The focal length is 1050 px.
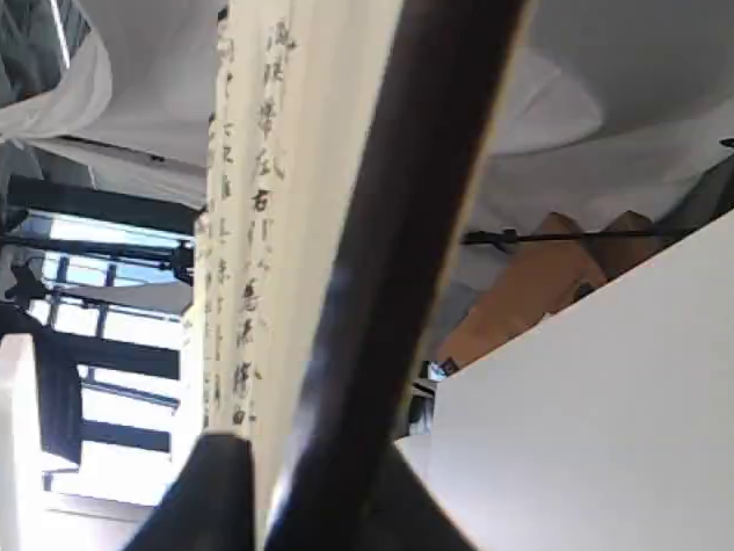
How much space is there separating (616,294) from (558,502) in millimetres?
164

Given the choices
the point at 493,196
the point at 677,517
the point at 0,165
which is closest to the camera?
the point at 677,517

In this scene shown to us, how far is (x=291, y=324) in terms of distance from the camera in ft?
0.438

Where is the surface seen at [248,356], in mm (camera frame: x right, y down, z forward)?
(-16, 11, 140)

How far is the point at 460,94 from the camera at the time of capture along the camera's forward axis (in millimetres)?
77

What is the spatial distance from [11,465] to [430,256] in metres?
0.356

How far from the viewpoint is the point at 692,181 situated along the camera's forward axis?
7.918 ft

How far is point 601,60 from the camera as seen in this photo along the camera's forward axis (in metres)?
2.055

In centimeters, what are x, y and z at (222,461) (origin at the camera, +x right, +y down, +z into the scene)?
(-1.5, 1.9, 10.7)

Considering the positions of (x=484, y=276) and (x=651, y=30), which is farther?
(x=484, y=276)

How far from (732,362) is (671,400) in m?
0.069

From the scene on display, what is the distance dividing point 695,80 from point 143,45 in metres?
1.123

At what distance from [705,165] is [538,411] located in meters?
1.632

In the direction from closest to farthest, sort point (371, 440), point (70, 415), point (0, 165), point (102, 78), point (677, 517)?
1. point (371, 440)
2. point (677, 517)
3. point (102, 78)
4. point (70, 415)
5. point (0, 165)

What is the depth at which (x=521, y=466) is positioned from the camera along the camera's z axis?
895 millimetres

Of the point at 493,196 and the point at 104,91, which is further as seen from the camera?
the point at 493,196

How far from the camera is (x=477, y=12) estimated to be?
0.245ft

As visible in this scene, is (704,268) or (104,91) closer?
(704,268)

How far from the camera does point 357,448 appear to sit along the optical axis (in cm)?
8.9

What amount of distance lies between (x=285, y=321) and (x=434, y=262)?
0.181 ft

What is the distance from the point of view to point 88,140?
9.042 ft

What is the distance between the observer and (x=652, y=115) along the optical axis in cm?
222.3

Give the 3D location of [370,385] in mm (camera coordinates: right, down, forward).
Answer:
(0, 9, 86)
